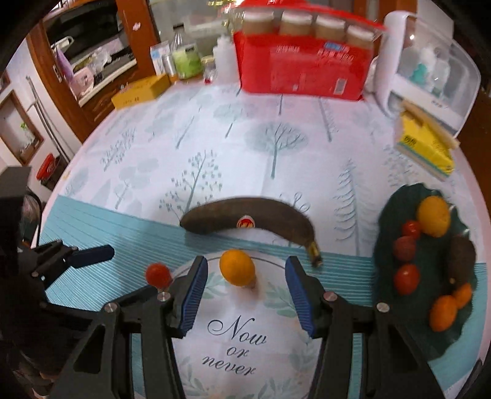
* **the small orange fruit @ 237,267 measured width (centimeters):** 3.2
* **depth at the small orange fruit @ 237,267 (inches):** 6.2
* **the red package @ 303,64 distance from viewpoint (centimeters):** 26.4
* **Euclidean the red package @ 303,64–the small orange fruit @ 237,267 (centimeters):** 36.3
